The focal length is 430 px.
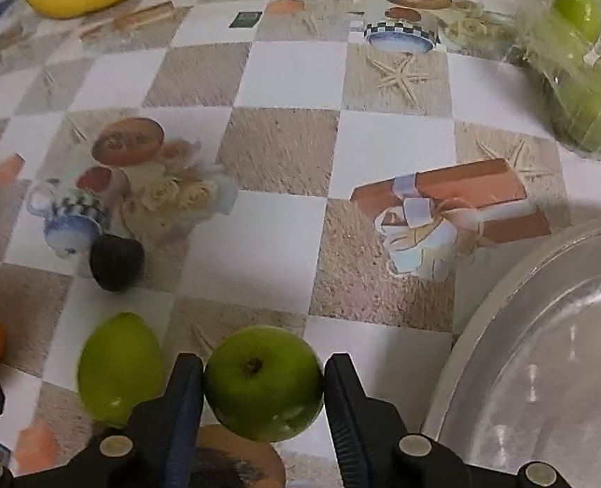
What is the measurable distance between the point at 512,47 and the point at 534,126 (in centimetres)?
7.3

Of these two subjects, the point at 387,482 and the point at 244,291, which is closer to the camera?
the point at 387,482

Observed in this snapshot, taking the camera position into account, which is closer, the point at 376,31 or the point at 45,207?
the point at 45,207

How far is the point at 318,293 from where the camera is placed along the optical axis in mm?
196

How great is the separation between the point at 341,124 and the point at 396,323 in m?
0.115

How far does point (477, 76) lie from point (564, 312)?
154 millimetres

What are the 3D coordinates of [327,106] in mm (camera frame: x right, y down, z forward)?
(17, -81, 244)

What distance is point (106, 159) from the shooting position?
0.249m

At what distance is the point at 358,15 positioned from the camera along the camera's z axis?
280mm

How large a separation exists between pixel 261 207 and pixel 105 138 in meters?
0.126

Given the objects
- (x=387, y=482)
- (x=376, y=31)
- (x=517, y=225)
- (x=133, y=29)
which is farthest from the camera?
(x=133, y=29)

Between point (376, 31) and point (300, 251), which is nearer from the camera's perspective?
point (300, 251)

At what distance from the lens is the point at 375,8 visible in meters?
0.282

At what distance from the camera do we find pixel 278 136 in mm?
239

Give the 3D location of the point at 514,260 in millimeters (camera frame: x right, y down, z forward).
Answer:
(105, 7, 191)

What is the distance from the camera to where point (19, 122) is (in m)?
0.282

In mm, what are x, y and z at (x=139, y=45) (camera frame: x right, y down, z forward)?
(-124, -160, 299)

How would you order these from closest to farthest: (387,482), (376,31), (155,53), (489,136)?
(387,482), (489,136), (376,31), (155,53)

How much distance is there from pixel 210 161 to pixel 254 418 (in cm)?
16.4

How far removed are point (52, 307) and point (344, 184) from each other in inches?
6.82

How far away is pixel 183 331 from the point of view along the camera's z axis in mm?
196

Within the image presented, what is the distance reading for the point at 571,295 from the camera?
0.562ft

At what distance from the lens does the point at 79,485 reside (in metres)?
0.057
